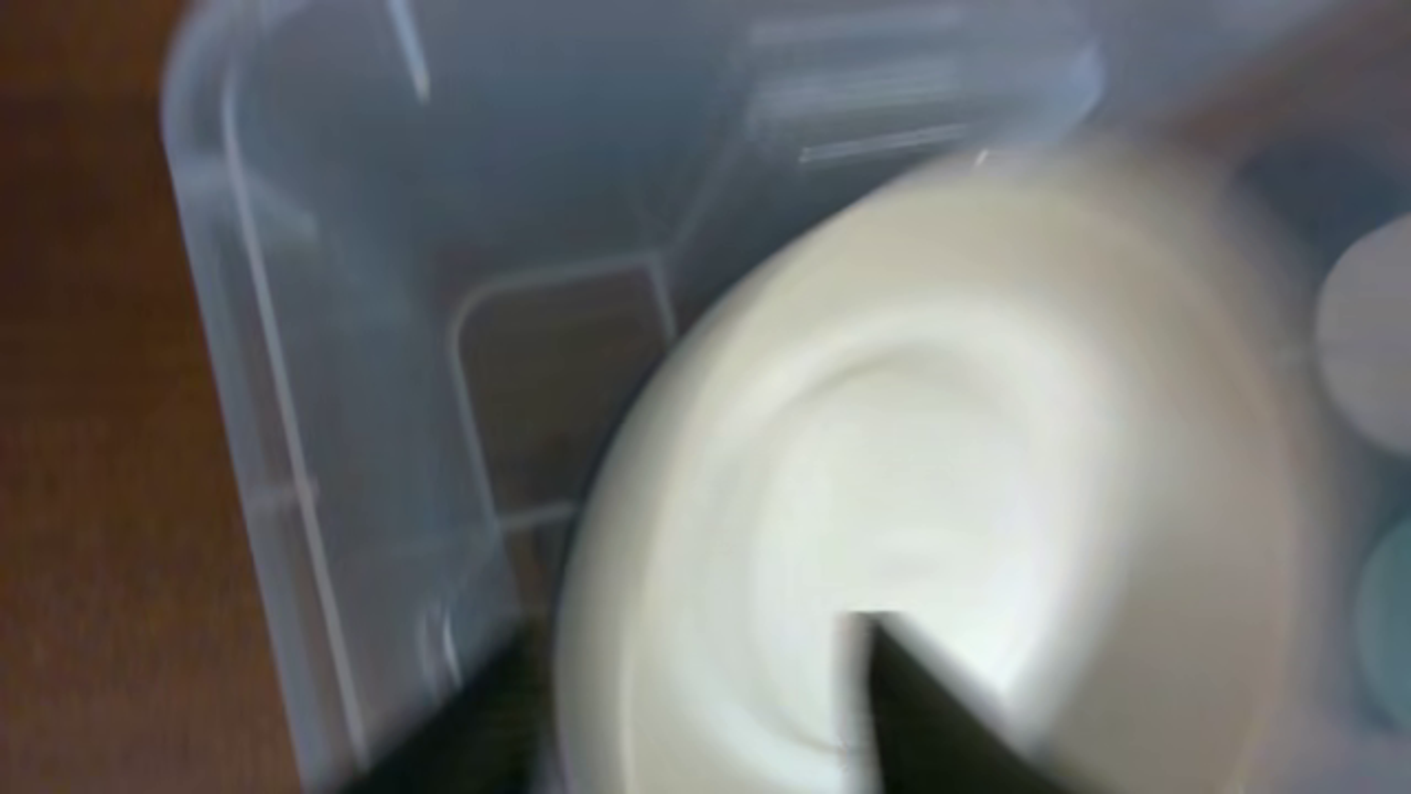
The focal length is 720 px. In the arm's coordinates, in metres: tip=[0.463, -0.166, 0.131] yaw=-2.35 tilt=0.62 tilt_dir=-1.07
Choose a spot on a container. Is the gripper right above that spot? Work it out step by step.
Container: pixel (488, 179)
Where the gripper would land: (616, 559)
Error right in the picture ≈ -0.047 m
Error up in the picture ≈ 0.125 m
Picture right, in the arm's axes = (cos(yaw), sin(yaw)) = (cos(-2.35), sin(-2.35)) = (-0.703, -0.711)
Picture up, in the arm's axes = (-sin(yaw), cos(yaw)) = (0.711, -0.703)
Move = error right · picture right + error up · picture up = -0.047 · (-0.703, -0.711) + 0.125 · (0.711, -0.703) = (0.122, -0.054) m
New position = tip + move = (0.463, -0.166) + (0.122, -0.054) = (0.585, -0.220) m
Length of the move = √(0.122² + (-0.054)²) = 0.133 m
Lined up (within 0.02 m)? 0.133 ≥ 0.02, so no
